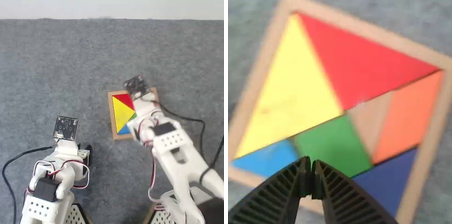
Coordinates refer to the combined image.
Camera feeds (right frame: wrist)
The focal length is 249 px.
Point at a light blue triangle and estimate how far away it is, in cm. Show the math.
Position in the image: (266, 158)
Edges: (247, 170), (295, 149)
Span in pixels = sqrt((295 - 247)**2 + (170 - 149)**2) = 52 px
Real span ~ 3.1 cm
Distance from the camera = focal length * real span / span in pixels = 249 * 3.1 / 52 = 14.8 cm
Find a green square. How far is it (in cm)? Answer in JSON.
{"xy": [333, 145], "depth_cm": 15.4}
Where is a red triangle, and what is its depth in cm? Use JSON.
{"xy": [360, 62], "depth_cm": 16.0}
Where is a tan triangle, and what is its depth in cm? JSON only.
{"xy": [371, 122], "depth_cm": 15.9}
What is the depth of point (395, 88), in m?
0.16
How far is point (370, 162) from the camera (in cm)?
15.6
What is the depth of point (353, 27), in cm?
16.2
